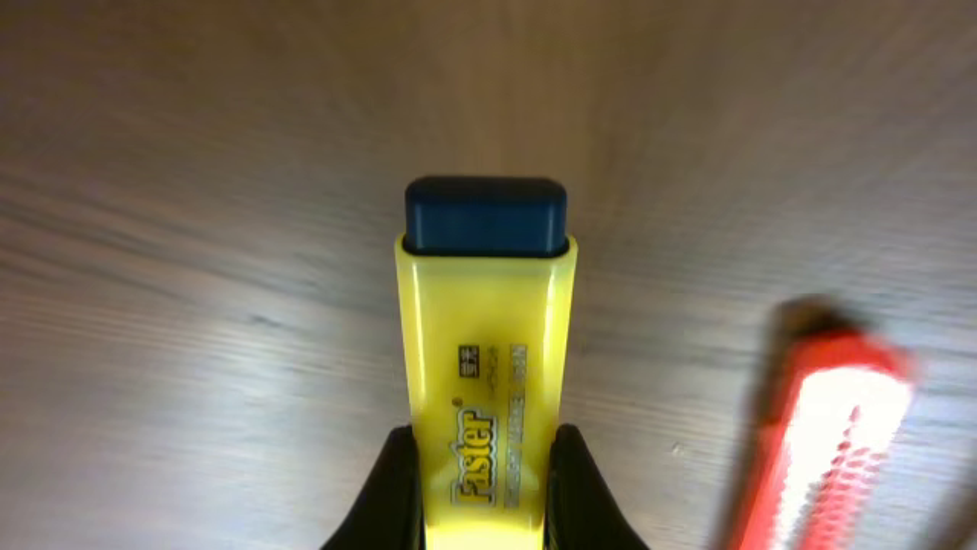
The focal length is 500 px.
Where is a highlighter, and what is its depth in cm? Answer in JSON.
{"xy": [486, 249], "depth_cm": 6.9}
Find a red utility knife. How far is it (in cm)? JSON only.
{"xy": [846, 391], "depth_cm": 11.7}
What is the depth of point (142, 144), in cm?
11.8
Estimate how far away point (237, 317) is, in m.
0.136
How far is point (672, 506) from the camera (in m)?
0.150
